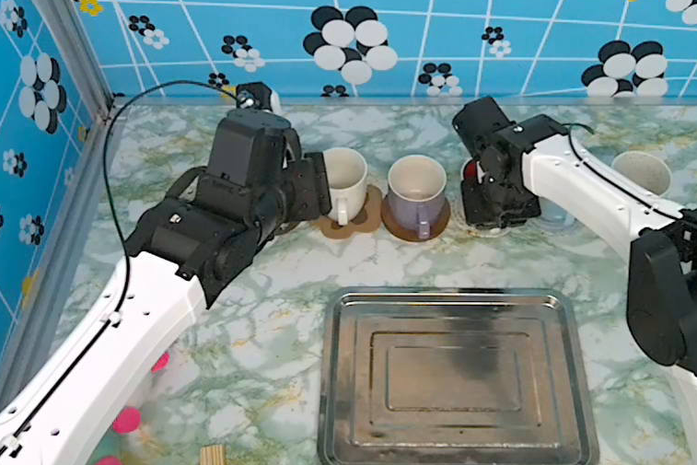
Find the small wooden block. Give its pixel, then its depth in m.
(212, 459), 0.826 m
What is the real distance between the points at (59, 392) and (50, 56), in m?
0.808
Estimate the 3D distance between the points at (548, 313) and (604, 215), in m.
0.348
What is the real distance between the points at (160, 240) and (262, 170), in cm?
10.6
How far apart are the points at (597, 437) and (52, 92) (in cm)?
97.3
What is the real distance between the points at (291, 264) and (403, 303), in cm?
17.9
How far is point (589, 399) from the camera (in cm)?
88.6
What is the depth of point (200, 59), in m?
1.200
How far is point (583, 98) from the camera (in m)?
1.274
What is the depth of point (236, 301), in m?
0.977
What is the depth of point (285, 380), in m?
0.908
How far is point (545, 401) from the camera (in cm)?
88.3
